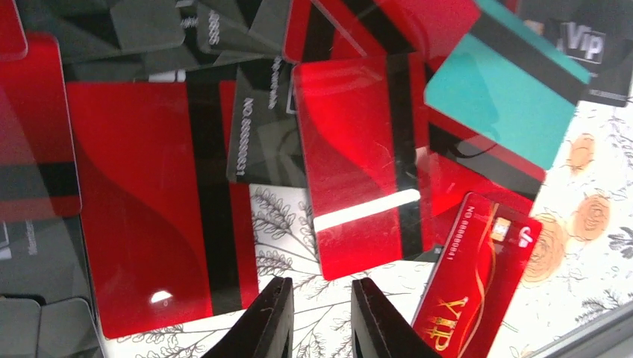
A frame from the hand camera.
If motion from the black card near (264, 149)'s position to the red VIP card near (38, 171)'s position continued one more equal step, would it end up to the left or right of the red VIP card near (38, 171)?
left
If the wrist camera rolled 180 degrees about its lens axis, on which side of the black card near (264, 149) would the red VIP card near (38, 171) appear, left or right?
right
